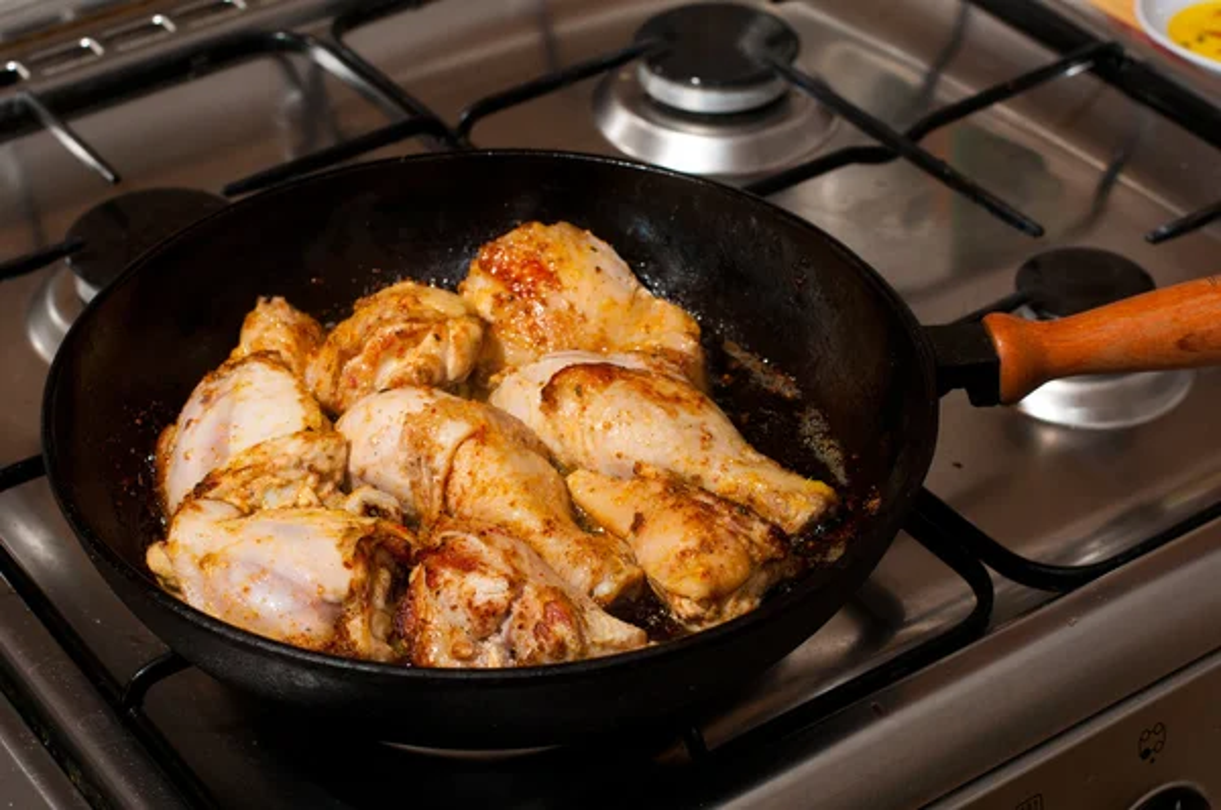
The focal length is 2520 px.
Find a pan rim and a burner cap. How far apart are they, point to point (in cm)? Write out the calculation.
Pan rim: pixel (499, 674), depth ≈ 72.5 cm
Burner cap: pixel (131, 230), depth ≈ 99.8 cm
Gap in the image plane ≈ 21.6 cm
Depth gap = 99.8 − 72.5 = 27.3 cm
Straight-line distance = √(gap in the image plane² + depth gap²) = √(21.6² + 27.3²) = 34.8 cm
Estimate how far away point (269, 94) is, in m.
1.11
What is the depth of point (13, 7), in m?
1.12
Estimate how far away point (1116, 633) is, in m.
0.83
